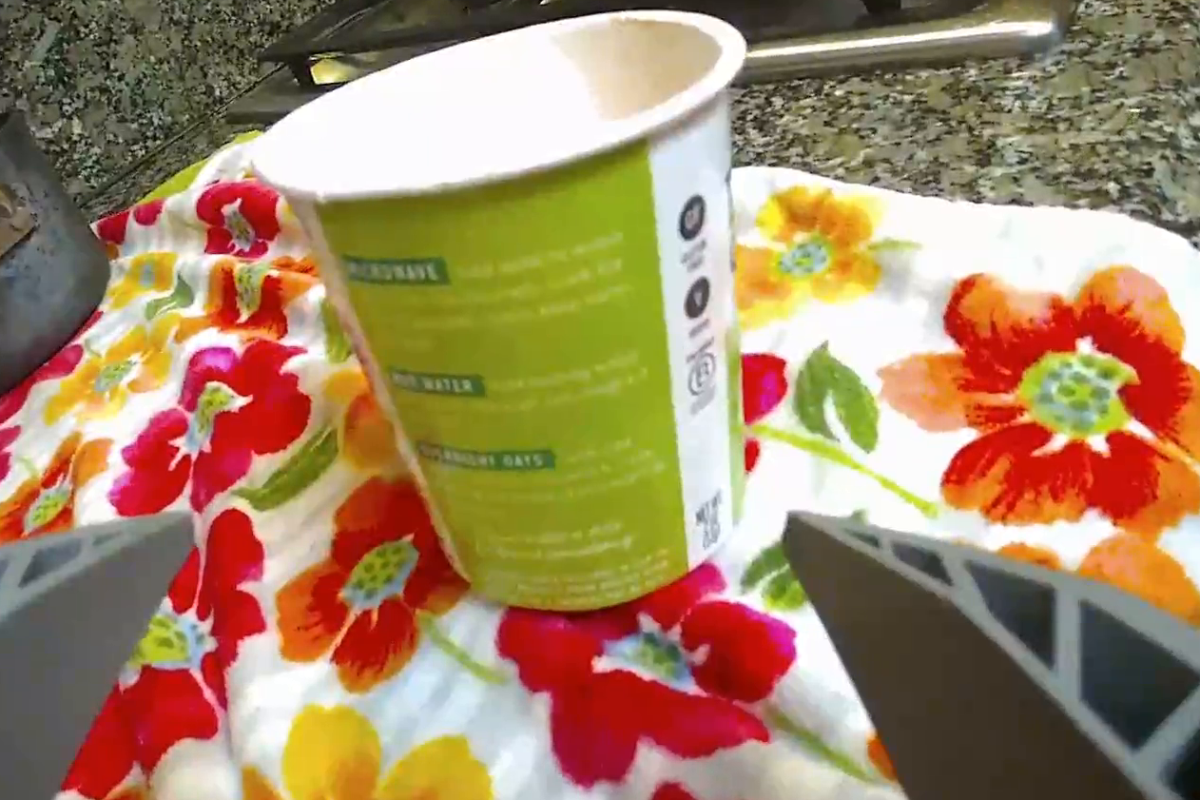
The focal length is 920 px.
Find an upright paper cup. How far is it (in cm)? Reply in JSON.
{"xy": [532, 333], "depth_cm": 14.0}
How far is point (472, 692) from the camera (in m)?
0.18
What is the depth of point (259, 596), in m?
0.22
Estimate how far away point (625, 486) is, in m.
0.16
